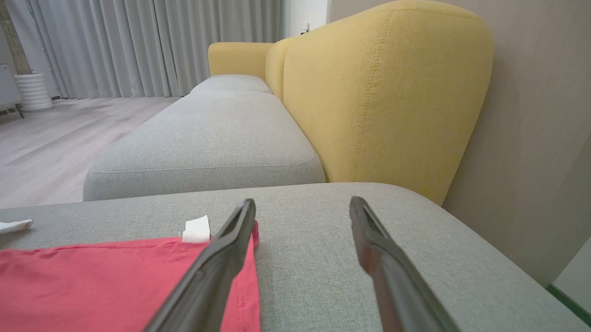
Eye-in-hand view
Query: Estimate the distance that separates the red hem near x=113, y=282 and the white tag near x=196, y=230. (Unit: inches) Roughly is fine.
Result: 3 in
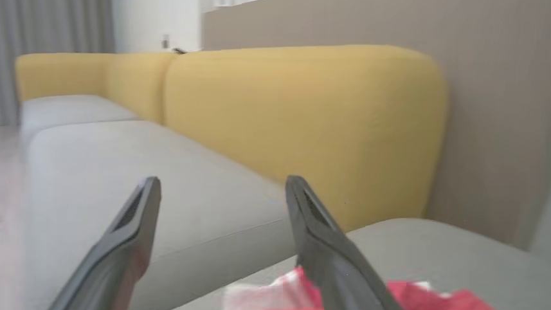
Query: Estimate the distance that separates pixel x=81, y=92 and pixel x=238, y=135. (Unit: inches) Roughly is fine.
Result: 77 in
